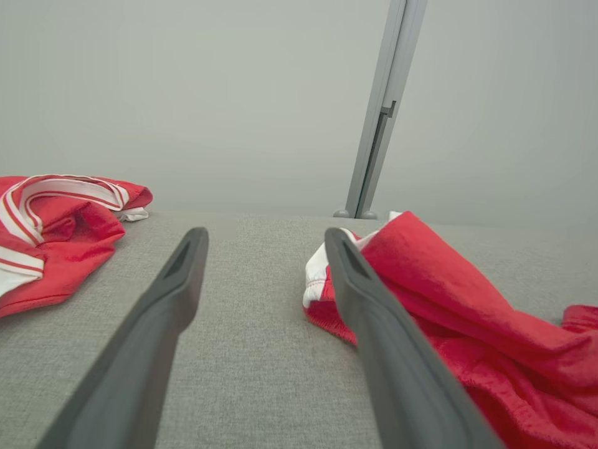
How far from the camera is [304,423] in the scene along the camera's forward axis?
18.7 centimetres

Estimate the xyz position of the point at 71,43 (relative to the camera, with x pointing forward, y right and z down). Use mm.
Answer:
(520, -430, -342)

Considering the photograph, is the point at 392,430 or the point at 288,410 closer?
the point at 392,430

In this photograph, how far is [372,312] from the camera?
7.4 centimetres

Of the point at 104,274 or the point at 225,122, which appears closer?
the point at 104,274

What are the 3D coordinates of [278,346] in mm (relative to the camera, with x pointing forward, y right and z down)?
(230, -16, 92)

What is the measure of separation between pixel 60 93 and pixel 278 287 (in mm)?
622

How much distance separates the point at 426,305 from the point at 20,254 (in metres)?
0.32

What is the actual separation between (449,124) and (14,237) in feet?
2.48

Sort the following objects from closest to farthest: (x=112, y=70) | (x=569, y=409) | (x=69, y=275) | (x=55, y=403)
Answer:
(x=55, y=403) < (x=569, y=409) < (x=69, y=275) < (x=112, y=70)

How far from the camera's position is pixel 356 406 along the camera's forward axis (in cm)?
20.1

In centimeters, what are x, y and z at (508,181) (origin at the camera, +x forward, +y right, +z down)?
(75.9, 50.5, -10.3)

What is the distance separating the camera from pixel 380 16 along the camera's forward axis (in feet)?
1.85

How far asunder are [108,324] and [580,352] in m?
0.34

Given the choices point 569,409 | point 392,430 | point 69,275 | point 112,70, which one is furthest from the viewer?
point 112,70

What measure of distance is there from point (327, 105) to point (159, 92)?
0.34m

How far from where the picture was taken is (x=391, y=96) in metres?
0.64

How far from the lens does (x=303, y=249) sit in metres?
0.35

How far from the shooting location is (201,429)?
175 millimetres

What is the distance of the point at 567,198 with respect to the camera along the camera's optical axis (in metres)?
0.80

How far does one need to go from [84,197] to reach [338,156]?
51.1cm

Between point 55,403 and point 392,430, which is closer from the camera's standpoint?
point 392,430

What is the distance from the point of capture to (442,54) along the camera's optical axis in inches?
23.90
